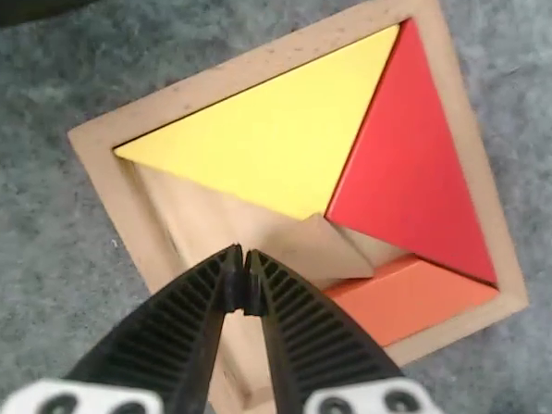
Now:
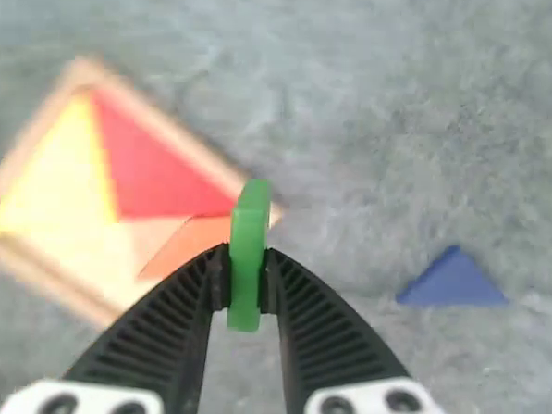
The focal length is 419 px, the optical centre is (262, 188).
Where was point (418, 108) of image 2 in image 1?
out of view
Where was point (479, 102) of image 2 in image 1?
out of view
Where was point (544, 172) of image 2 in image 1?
out of view
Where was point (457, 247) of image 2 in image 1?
out of view
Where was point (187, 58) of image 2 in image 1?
[518, 43]
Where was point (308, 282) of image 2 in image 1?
on the gripper
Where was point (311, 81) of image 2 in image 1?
out of view
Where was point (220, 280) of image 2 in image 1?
on the gripper
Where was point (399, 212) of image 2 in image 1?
out of view
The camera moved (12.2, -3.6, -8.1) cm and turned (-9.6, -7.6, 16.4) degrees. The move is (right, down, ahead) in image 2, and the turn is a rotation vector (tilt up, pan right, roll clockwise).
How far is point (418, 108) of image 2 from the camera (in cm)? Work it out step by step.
Same point in image 1: out of view, so can't triangulate
Estimated depth ≈ 21.8 cm
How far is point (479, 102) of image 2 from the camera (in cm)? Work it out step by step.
Same point in image 1: out of view, so can't triangulate
Estimated depth ≈ 21.8 cm
